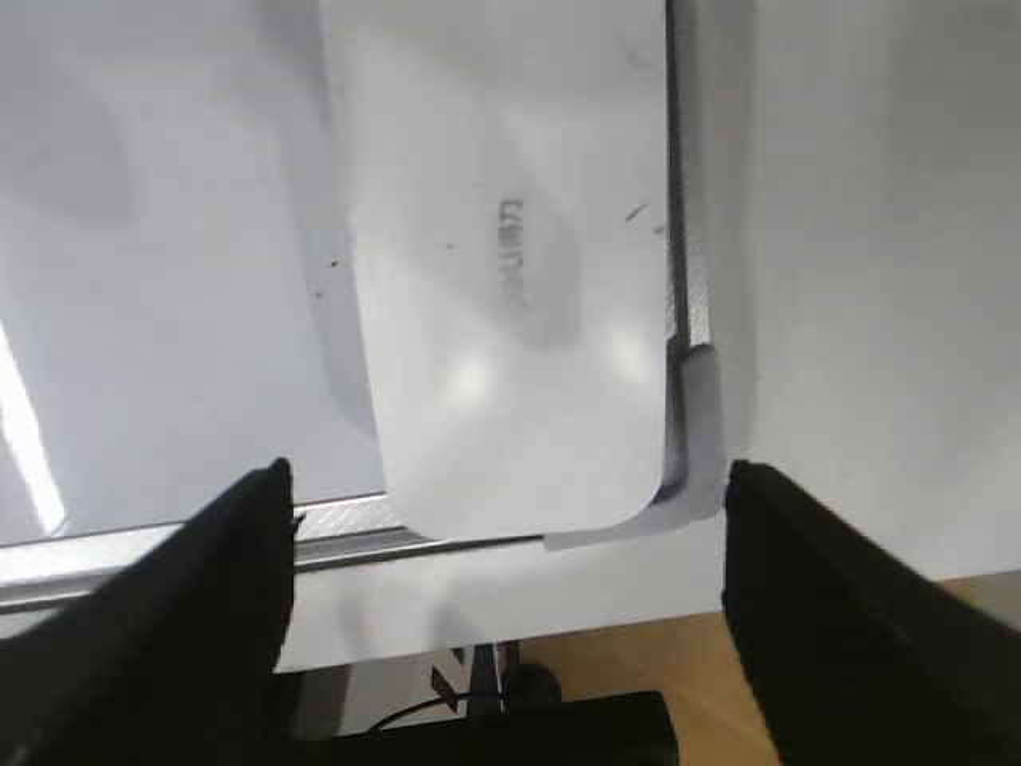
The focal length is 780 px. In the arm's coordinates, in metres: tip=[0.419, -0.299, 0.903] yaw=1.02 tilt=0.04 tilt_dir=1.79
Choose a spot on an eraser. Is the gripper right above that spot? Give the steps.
Eraser: at (511, 272)
Spot straight below the gripper: (496, 400)
Gap right in the picture ≈ 0.003 m
Gap up in the picture ≈ 0.028 m
Picture right, in the arm's axes = (cos(yaw), sin(yaw)) = (cos(1.02), sin(1.02)) = (0.523, 0.852)
Picture up, in the arm's axes = (-sin(yaw), cos(yaw)) = (-0.852, 0.523)
Move = gap right × picture right + gap up × picture up = 0.003 × (0.523, 0.852) + 0.028 × (-0.852, 0.523) = (-0.022, 0.017) m
Target = tip + move = (0.419, -0.299) + (-0.022, 0.017) = (0.397, -0.282) m
Length of the move = √((-0.022)² + 0.017²) = 0.028 m
Lined up (within 0.02 m)? 0.028 ≥ 0.02, so no
